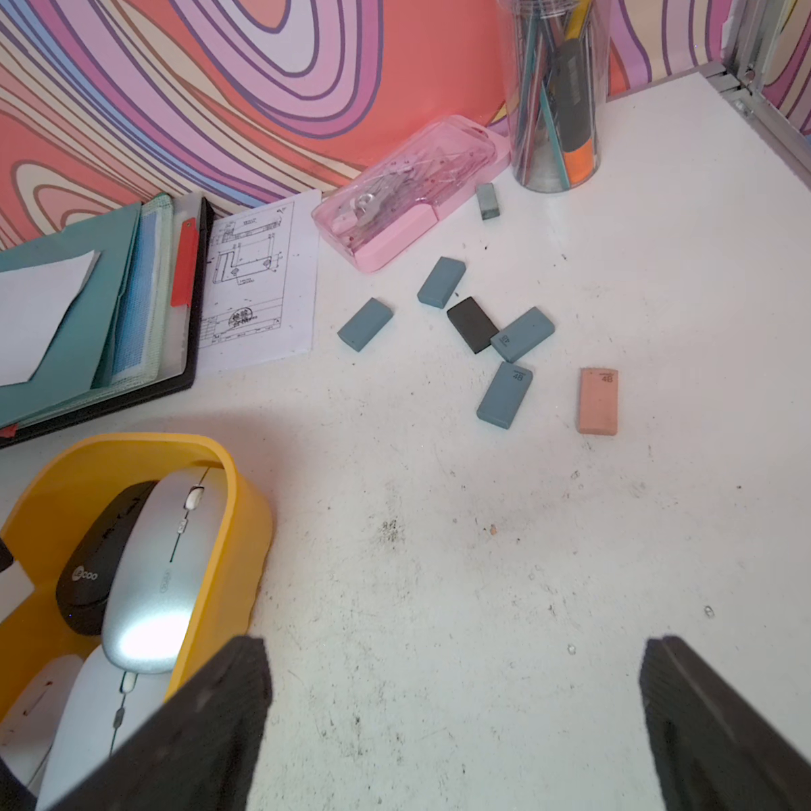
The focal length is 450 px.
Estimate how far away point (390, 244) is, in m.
0.427
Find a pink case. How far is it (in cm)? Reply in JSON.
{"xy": [406, 192], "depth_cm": 45.9}
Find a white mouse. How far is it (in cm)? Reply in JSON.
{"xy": [113, 699], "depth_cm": 24.9}
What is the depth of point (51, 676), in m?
0.283
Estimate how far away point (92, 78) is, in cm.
41.3
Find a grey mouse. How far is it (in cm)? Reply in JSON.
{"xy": [171, 538], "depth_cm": 27.1}
